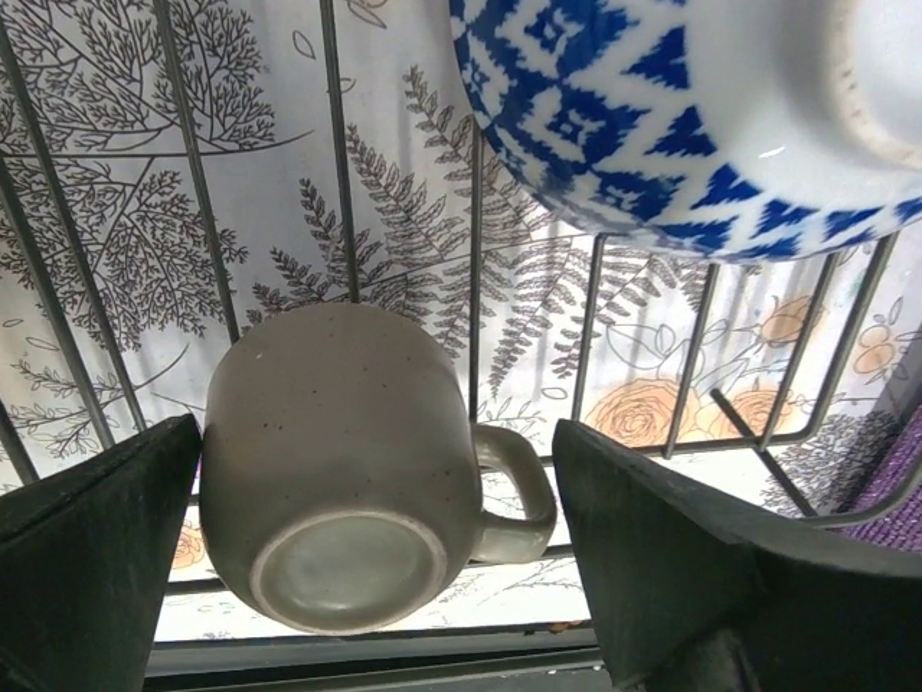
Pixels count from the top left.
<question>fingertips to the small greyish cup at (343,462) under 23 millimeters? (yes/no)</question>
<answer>no</answer>
